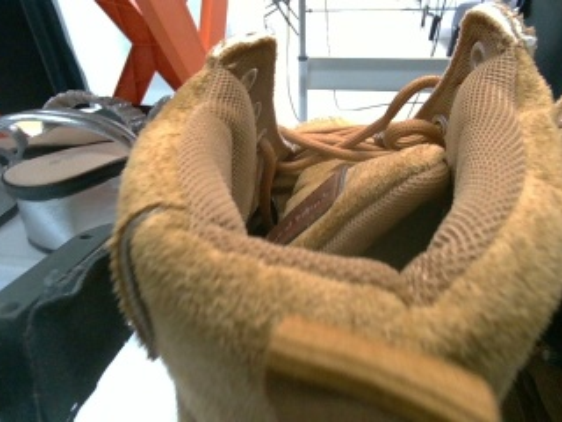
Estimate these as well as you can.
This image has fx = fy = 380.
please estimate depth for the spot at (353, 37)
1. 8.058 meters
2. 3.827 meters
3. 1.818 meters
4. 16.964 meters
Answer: 3.
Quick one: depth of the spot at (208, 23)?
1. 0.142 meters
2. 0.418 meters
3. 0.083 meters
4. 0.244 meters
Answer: 4.
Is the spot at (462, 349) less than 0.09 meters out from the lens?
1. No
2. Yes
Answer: 2.
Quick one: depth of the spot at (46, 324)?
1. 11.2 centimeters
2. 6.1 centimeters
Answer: 2.
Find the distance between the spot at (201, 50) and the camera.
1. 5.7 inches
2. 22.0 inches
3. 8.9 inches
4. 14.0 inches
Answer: 3.
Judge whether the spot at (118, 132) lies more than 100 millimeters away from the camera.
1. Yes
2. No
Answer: 1.
